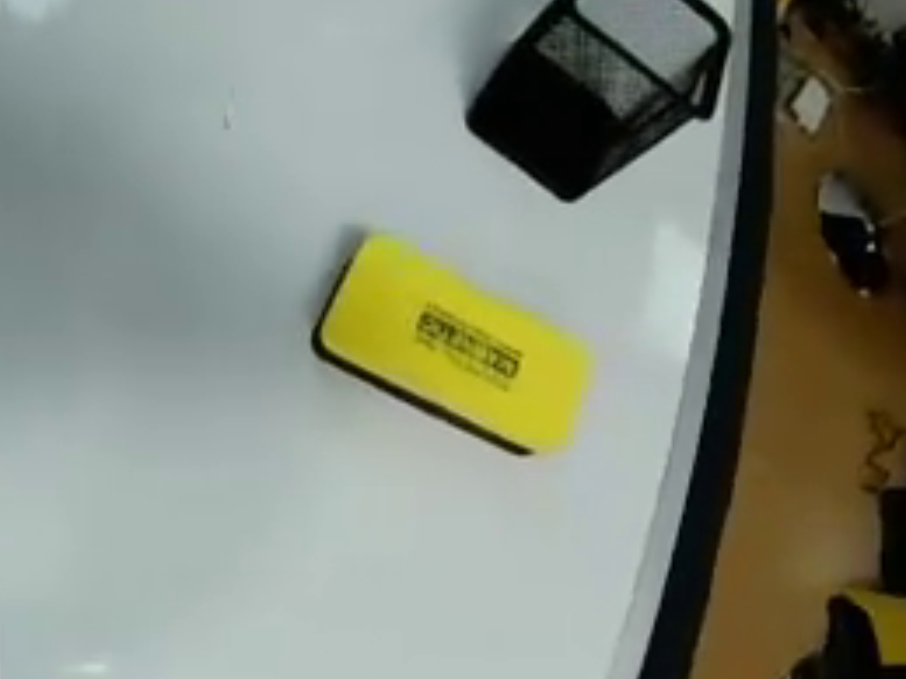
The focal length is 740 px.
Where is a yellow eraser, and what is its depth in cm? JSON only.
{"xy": [449, 348], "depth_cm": 28.5}
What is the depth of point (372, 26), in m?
0.354
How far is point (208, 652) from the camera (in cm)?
23.6
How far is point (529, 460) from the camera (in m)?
0.310
